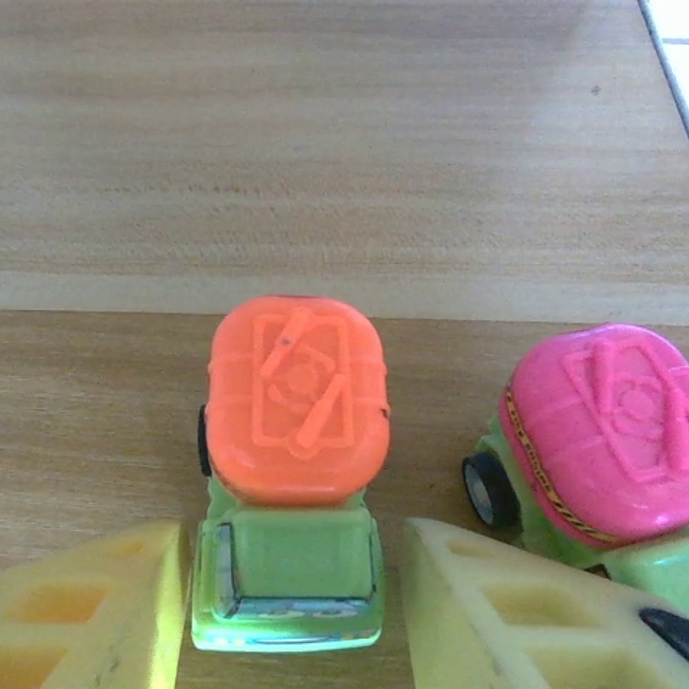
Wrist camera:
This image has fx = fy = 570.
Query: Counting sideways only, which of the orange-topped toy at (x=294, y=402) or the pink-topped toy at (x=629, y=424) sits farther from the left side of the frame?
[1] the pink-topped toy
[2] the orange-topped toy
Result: [1]
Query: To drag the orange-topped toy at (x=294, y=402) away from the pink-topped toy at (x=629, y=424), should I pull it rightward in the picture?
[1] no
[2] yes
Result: [1]
